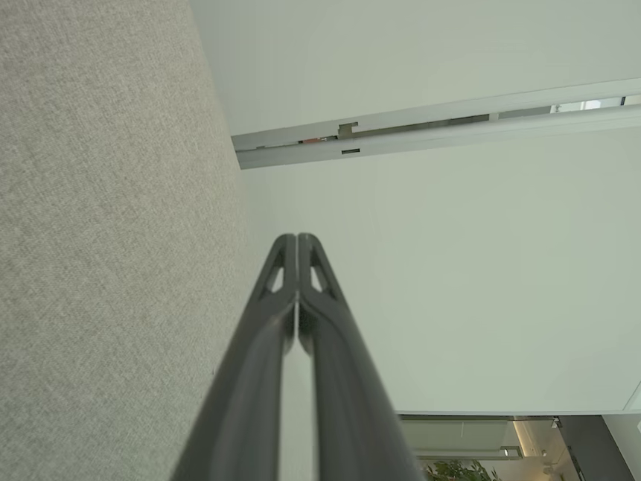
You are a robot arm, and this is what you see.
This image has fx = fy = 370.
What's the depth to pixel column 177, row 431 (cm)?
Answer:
About 23.7 cm.
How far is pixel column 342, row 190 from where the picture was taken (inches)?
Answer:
About 29.5 in.
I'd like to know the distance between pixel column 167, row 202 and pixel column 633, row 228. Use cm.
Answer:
About 89.1 cm.
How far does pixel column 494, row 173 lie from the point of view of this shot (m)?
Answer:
About 0.706 m.
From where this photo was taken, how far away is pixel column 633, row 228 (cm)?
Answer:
About 75.4 cm.
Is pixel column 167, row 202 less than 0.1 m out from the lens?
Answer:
No.
